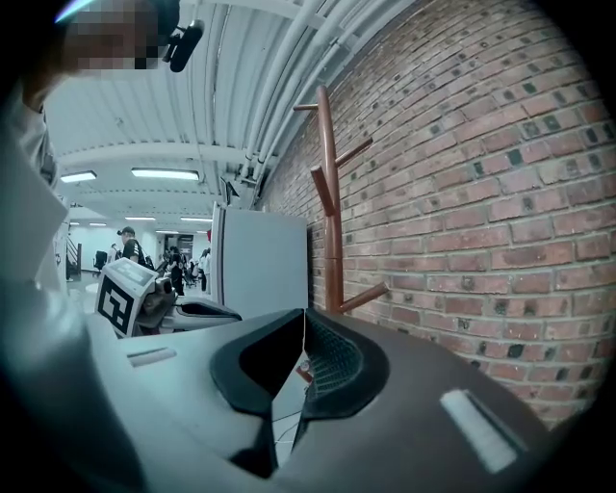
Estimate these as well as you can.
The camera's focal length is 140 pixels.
(1) Looking at this photo, what's the depth of point [345, 197]? In mm, please. No need to be exact. Digits only.
Solution: 701
(2) How far away from the viewer does point [399, 321] sit? In mm, please. No need to be exact. Digits only.
Solution: 423
(3) Which is the more faraway one, point [279, 261] or point [398, 201]?
Solution: point [279, 261]
(4) Could you tell me how far apart point [224, 117] and point [412, 171] really are? In mm, please. No need to be exact. Digits only.
Solution: 2141
(5) In this picture, how far from the camera is point [224, 117]? In mm, please. No need to be exact. Digits only.
Solution: 1329
(6) Depth estimate for point [412, 171], please. In mm, please. No need to be exact. Digits only.
Solution: 395
(7) How far does point [421, 185] sit from point [279, 261]? In mm, please. No need to be exact. Digits only.
Solution: 735
(8) In this picture, how far from the camera is point [421, 185]? In mm, please. No need to be exact. Digits only.
Solution: 374
